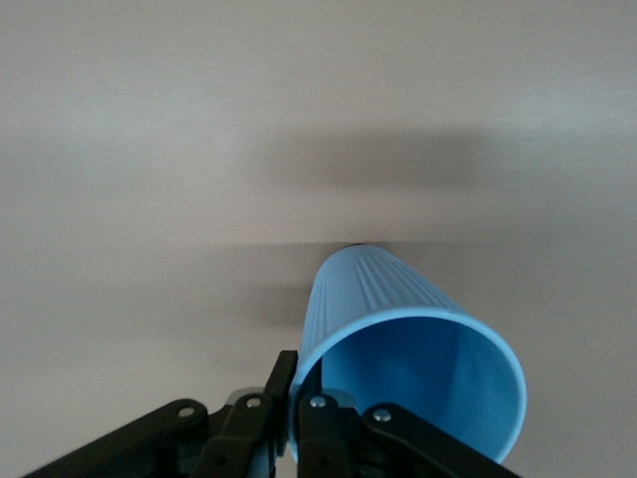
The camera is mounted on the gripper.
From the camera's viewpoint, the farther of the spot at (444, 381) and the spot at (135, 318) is the spot at (135, 318).
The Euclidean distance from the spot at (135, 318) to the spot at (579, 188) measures 272 millimeters.
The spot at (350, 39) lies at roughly 197 millimeters from the camera.
